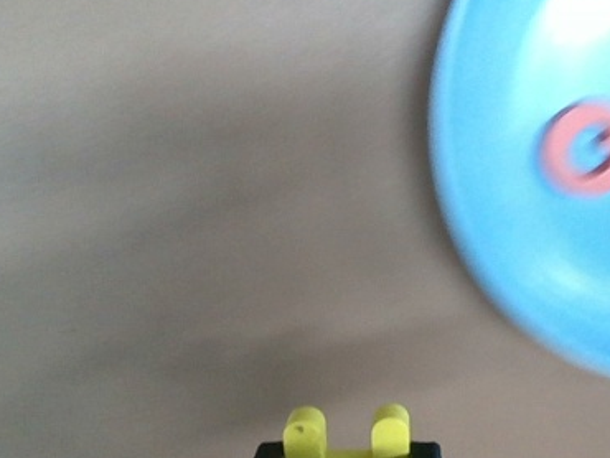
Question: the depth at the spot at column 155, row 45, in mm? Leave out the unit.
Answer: 221

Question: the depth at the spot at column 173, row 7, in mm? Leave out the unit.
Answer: 217

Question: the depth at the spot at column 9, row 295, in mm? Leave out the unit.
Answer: 250

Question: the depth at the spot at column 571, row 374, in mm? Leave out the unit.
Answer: 242

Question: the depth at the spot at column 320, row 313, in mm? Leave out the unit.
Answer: 243

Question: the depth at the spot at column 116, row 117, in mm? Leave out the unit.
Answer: 229

